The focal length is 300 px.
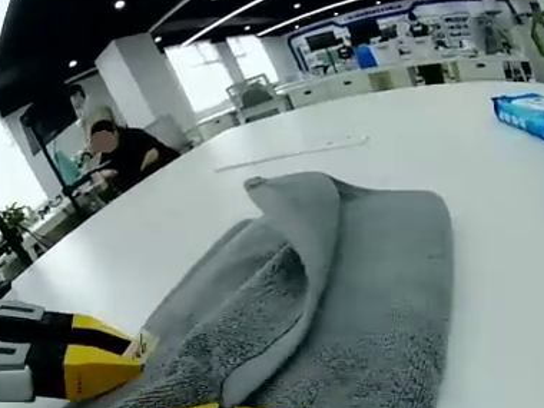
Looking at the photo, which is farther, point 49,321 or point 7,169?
point 7,169

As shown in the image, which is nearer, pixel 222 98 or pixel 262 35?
pixel 222 98

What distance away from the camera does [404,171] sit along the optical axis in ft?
0.988

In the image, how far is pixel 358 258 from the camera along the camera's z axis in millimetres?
155

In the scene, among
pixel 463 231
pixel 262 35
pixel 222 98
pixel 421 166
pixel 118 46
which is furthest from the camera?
pixel 262 35

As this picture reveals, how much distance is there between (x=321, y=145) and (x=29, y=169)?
4046 millimetres

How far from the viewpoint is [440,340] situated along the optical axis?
100 mm

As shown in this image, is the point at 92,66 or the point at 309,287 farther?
the point at 92,66

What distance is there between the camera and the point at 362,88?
2380 mm

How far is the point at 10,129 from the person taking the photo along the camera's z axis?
2841mm

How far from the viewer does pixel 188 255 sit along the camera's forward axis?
0.954 feet

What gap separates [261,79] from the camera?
2649 millimetres

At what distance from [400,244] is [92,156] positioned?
7.044ft

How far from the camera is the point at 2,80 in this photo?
2.395m

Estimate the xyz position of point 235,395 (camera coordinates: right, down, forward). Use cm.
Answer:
(-1.2, 7.6, 10.2)

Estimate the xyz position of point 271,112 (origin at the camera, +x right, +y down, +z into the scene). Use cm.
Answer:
(1.5, -86.2, 275.5)

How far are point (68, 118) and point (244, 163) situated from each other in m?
1.574

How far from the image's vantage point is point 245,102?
275.8cm

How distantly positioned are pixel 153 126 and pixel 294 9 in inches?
198.80

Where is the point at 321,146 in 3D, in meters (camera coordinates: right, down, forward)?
(0.083, -0.096, 0.493)

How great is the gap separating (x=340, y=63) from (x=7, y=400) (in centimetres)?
583.9

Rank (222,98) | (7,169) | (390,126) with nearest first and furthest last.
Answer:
(390,126) < (7,169) < (222,98)

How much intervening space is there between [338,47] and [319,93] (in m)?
3.137
